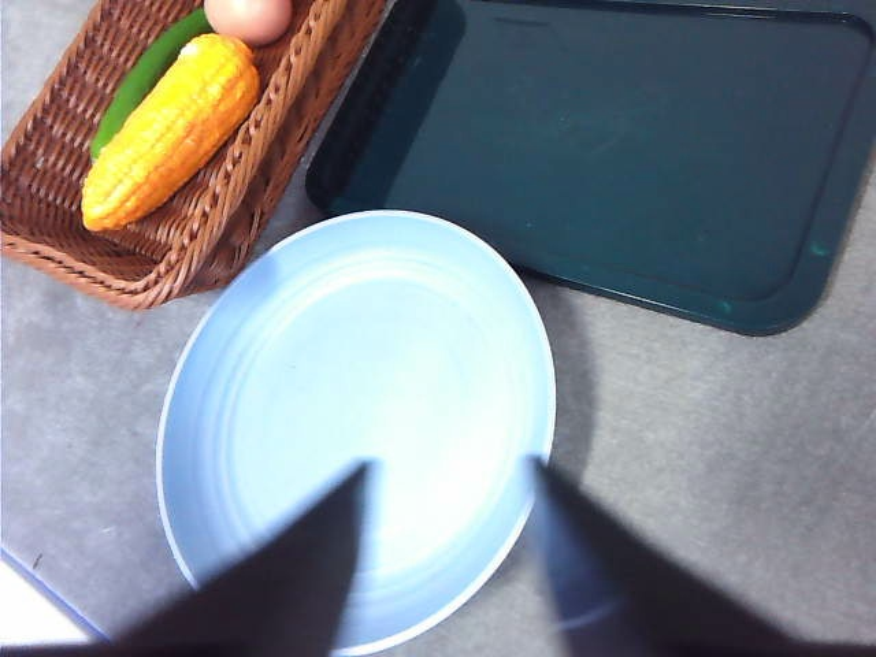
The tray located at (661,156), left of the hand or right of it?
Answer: right
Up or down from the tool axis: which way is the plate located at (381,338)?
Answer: down
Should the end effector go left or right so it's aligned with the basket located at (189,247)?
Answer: left
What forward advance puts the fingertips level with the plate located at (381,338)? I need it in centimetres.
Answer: about 18.1 centimetres
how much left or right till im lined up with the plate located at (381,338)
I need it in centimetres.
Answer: 3.4 centimetres left
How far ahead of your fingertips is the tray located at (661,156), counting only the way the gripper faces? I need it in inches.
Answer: about 7.6 inches
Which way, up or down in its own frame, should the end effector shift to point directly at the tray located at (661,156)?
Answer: up
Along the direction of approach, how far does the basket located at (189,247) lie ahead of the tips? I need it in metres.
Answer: about 0.183 metres
